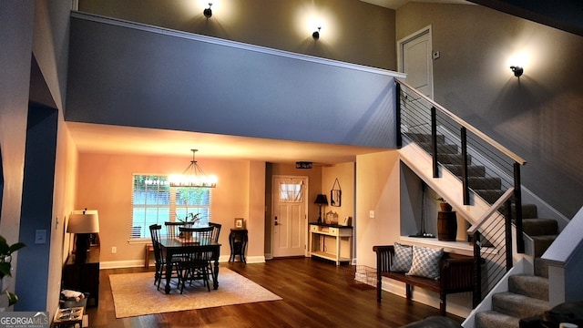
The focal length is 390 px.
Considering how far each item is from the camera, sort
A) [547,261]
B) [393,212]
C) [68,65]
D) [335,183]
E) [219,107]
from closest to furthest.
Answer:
[547,261] → [68,65] → [219,107] → [393,212] → [335,183]

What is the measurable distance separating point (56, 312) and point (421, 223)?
16.1ft

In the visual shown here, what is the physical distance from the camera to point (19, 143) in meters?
1.69

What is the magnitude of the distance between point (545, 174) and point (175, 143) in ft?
16.5

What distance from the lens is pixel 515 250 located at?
13.8ft

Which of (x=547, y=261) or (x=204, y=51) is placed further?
(x=204, y=51)

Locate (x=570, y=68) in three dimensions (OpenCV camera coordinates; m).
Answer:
(3.41, -1.16, 4.71)

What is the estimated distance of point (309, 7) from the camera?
7492mm

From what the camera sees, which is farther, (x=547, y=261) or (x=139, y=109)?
(x=139, y=109)

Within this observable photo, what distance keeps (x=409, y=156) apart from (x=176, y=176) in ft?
13.3

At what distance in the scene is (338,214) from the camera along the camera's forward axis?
9.12 m

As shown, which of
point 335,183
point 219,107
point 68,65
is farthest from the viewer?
point 335,183

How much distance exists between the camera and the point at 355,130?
18.4 feet

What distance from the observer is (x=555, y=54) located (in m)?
4.86

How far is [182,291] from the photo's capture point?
19.5 feet

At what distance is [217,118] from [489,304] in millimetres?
3596

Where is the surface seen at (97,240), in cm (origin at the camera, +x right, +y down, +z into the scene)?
(-337, 133, 672)

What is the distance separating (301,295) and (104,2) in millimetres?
5517

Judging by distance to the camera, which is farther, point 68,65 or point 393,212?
point 393,212

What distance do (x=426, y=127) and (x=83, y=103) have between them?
5.10 meters

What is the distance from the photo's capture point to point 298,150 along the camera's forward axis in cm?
642

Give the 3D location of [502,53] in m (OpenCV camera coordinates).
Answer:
(3.01, -1.58, 5.50)

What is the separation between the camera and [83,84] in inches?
159
